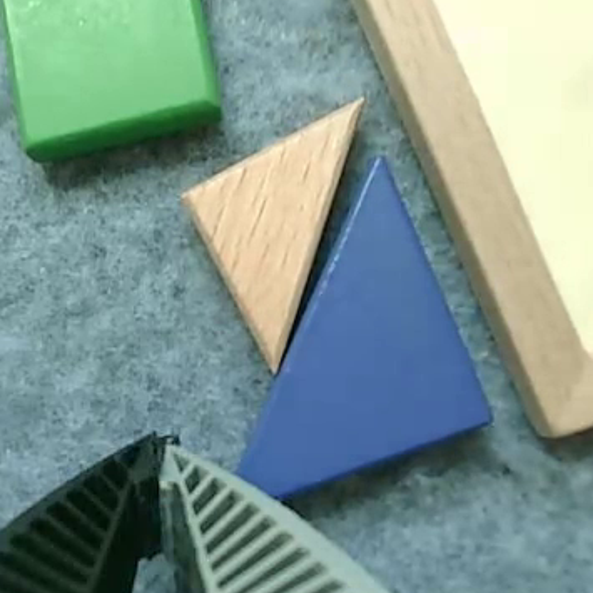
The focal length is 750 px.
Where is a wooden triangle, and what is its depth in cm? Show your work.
Pixel: (259, 212)
Endpoints: (186, 193), (320, 236)
Span in the image = √((320 - 186)² + (236 - 193)²) = 141 px
Physical span ≈ 2.3 cm
Distance from the camera = focal length · physical span / span in the image = 750 · 2.3 / 141 = 12.2 cm
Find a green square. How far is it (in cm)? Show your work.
Pixel: (111, 59)
Endpoints: (11, 62), (205, 24)
Span in the image = √((205 - 11)² + (62 - 24)²) = 198 px
Physical span ≈ 3.4 cm
Distance from the camera = focal length · physical span / span in the image = 750 · 3.4 / 198 = 12.9 cm
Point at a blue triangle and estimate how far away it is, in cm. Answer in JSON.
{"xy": [375, 385], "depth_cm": 12.0}
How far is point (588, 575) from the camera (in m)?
0.12
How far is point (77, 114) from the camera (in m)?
0.13
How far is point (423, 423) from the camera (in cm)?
11.9
